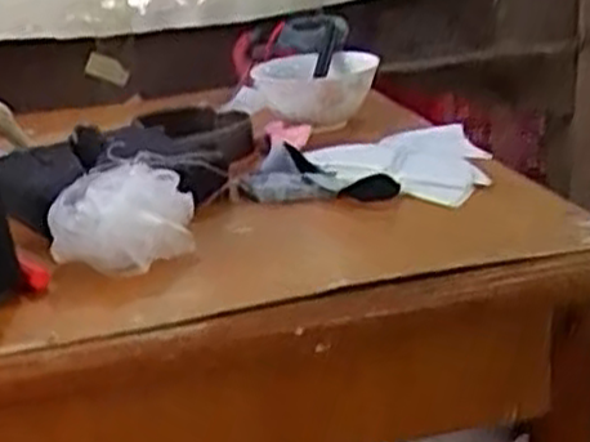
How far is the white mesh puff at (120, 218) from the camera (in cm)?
65.8
